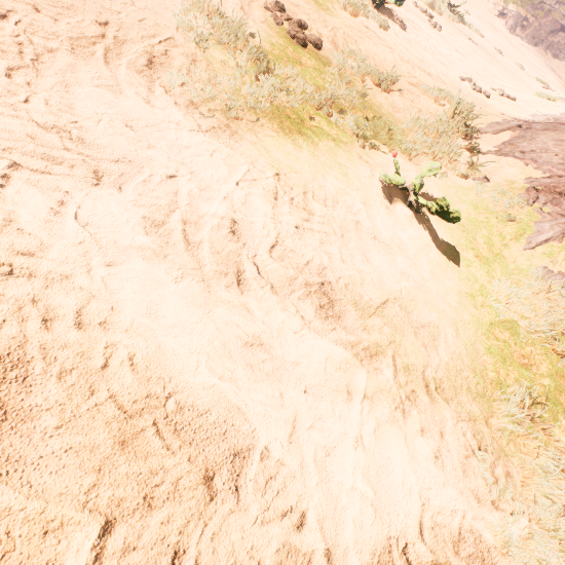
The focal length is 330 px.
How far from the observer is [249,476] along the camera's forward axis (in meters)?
1.20

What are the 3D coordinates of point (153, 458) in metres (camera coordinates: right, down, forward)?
(-0.42, 0.57, 1.09)

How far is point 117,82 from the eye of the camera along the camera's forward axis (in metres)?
1.96

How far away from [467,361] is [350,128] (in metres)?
2.23

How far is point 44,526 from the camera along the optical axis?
907 mm

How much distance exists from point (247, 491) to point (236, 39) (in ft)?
10.8

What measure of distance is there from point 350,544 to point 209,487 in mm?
569

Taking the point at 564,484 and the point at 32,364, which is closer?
the point at 32,364

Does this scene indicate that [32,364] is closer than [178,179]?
Yes

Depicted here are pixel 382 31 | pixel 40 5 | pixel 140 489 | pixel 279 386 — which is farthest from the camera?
pixel 382 31

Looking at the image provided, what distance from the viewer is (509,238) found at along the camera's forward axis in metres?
3.04

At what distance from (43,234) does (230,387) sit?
3.11 feet

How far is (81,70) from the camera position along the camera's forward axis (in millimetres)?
1889

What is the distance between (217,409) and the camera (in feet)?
4.14

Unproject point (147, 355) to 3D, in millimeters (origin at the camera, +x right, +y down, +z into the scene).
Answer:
(-495, 268, 1224)

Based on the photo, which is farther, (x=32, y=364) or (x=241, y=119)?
(x=241, y=119)

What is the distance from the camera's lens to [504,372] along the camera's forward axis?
7.08 feet

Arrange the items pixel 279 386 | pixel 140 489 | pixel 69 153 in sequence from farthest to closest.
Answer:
pixel 69 153, pixel 279 386, pixel 140 489

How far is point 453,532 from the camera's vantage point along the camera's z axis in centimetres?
142

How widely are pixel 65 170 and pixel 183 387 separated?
1.13 metres

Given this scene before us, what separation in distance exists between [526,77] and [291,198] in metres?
16.1

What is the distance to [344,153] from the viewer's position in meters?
2.76

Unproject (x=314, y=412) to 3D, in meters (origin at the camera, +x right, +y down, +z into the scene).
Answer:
(0.14, 0.56, 1.43)
